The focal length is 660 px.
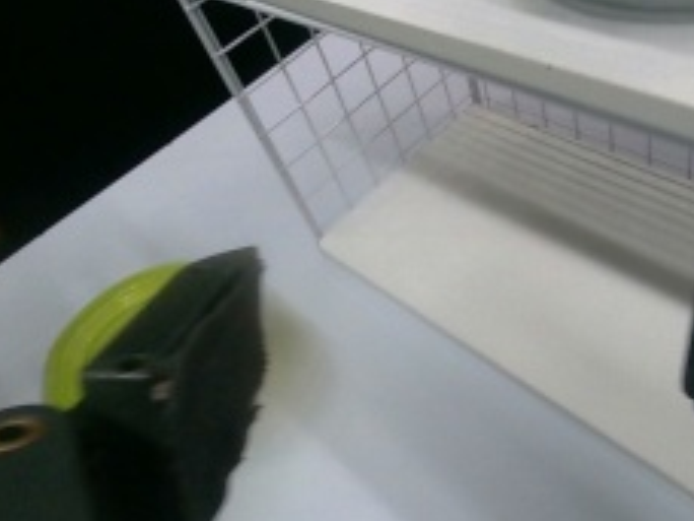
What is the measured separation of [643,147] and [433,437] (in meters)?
0.209

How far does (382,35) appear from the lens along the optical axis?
20.0 cm

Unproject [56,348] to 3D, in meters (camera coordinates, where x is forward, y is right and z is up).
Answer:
(0.361, -0.151, -0.046)

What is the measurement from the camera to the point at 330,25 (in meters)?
0.223

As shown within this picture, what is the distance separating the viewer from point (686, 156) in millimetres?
359

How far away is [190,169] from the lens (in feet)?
1.793

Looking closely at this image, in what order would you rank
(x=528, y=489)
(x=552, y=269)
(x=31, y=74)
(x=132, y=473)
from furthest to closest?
(x=31, y=74) → (x=552, y=269) → (x=528, y=489) → (x=132, y=473)

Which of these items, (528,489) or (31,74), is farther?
(31,74)

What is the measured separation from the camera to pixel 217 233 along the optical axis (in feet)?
1.576

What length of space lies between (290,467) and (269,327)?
95 millimetres

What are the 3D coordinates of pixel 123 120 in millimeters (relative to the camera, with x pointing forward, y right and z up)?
(1122, -363, 229)

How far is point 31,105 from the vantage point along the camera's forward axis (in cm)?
104.1

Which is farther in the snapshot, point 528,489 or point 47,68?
point 47,68

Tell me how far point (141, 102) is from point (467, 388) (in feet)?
3.067

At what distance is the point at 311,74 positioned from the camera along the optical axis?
0.583 meters

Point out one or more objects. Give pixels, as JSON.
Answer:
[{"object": "bowl", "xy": [111, 327]}]

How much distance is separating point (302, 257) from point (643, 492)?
9.71 inches

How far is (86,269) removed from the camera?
1.643ft
